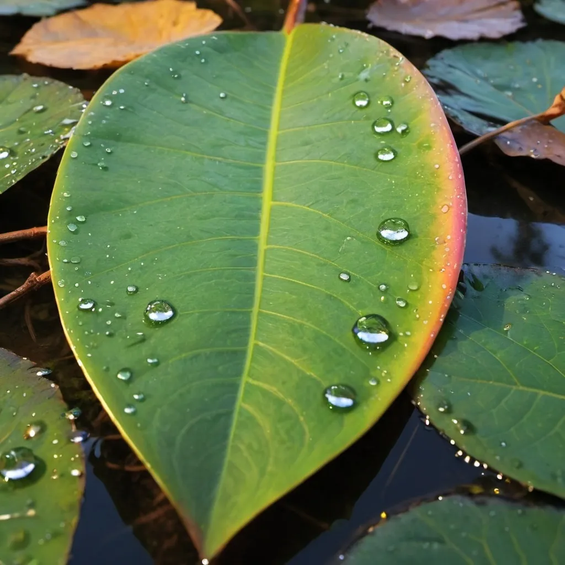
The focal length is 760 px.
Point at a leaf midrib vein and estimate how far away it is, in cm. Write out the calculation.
Position in the image: (260, 252)
Opposite edges: (212, 520), (290, 35)
Span in pixels = √((290 - 212)² + (520 - 35)²) = 491 px
True span ≈ 8.3 cm
Depth = focal length · true span / span in pixels = 760 · 8.3 / 491 = 12.8 cm
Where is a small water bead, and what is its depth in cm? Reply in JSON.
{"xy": [371, 332], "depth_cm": 10.9}
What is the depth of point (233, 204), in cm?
12.7
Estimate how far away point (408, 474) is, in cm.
10.6
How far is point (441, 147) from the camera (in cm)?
12.8
